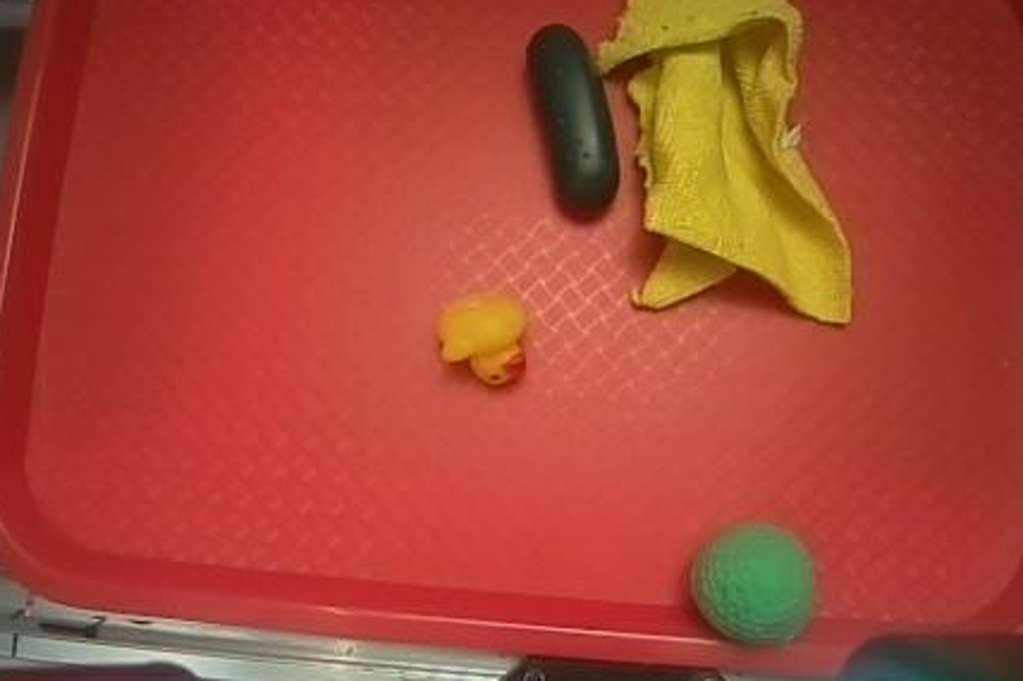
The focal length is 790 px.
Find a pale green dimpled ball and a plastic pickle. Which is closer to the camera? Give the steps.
Pale green dimpled ball: pixel (756, 584), depth ~ 25.7 cm
Plastic pickle: pixel (572, 120), depth ~ 28.4 cm
Comparison: 25.7 < 28.4
Closer to the camera: pale green dimpled ball
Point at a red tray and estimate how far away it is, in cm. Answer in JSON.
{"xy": [259, 481], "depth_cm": 28.8}
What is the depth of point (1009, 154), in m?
0.301
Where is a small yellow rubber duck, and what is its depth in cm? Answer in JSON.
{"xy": [486, 340], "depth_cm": 28.0}
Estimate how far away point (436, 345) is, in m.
0.293
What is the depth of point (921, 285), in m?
0.296
